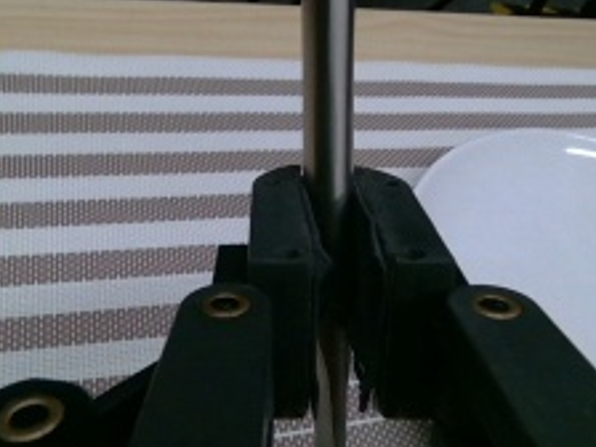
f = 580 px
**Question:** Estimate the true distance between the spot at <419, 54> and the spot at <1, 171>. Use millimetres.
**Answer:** About 217 mm, straight-line.

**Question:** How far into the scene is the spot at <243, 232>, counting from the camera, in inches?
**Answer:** I'd say 8.6 in.

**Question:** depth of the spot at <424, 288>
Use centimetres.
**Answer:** The depth is 7.9 cm.

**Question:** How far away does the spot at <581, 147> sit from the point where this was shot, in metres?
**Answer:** Approximately 0.267 m.

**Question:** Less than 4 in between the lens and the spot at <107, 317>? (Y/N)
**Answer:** N

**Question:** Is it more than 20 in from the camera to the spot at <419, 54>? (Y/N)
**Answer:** N

